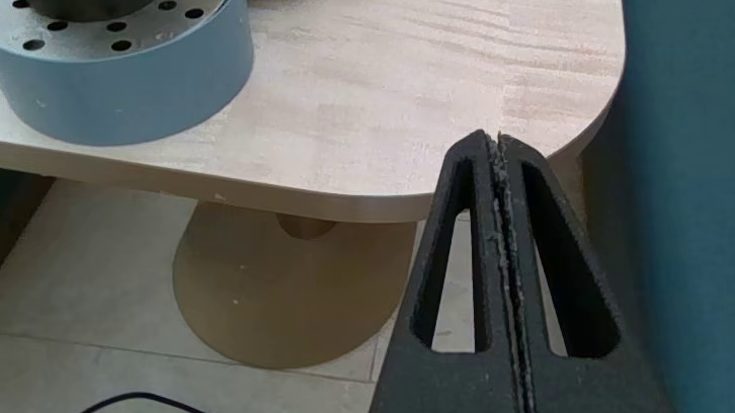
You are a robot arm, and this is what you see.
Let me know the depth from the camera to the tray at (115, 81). The tray at (115, 81) lies at roughly 27.3 cm from the camera.
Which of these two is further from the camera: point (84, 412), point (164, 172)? Depth comparison of point (84, 412) and point (164, 172): the farther is point (84, 412).
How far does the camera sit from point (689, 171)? Point (689, 171) appears at a camera distance of 62.8 cm.
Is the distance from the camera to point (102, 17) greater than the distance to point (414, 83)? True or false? false
